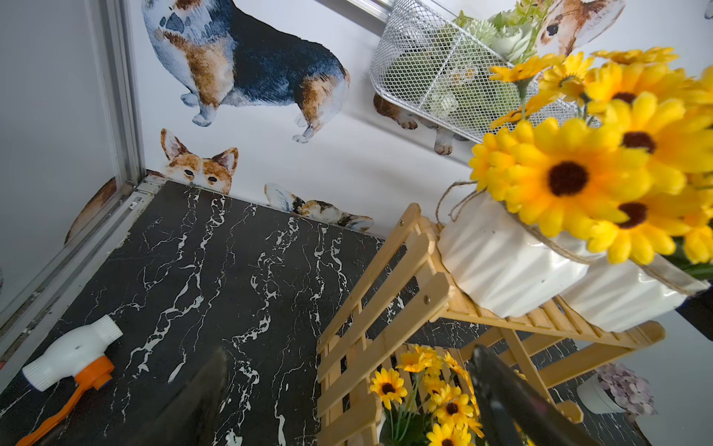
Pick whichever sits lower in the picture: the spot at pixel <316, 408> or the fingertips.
the spot at pixel <316, 408>
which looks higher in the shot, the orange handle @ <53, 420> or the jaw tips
the jaw tips
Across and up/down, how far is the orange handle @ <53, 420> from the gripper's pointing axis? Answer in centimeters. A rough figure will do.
left by 28cm, then down by 18cm
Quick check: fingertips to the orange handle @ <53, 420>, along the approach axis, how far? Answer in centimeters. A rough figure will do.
7cm
